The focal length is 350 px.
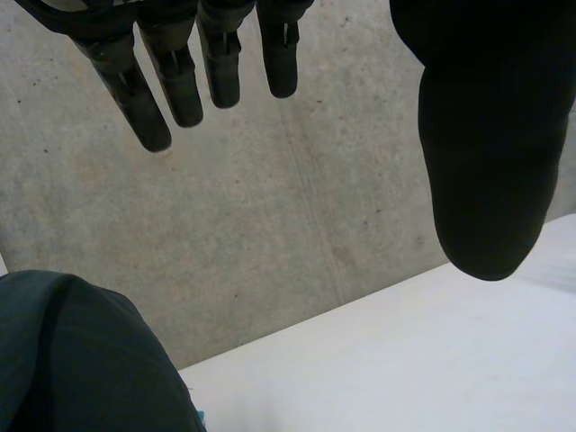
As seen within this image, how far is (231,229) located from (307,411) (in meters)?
0.37

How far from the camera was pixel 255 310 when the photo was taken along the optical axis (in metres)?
0.72

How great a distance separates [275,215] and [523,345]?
0.46 metres

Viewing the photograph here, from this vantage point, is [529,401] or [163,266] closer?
[529,401]

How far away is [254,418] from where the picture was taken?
0.47m

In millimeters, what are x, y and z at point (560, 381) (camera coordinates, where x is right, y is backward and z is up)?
(282, -365, -169)

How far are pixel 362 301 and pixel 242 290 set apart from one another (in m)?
0.25

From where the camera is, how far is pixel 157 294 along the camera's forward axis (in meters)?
0.68

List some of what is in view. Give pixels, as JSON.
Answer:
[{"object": "navy cloth", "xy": [82, 360]}]

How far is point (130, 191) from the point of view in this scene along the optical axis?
65.9 cm

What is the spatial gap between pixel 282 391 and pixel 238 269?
0.882ft

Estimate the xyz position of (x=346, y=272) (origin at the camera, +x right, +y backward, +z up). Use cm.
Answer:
(12.3, -76.1, -11.5)

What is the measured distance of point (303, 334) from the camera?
0.68 m

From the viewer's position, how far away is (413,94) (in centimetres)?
78.2

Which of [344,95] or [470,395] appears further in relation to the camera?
[344,95]

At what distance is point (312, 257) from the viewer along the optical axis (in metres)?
0.74

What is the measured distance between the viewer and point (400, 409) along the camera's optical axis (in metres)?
0.40

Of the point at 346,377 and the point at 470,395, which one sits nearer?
the point at 470,395
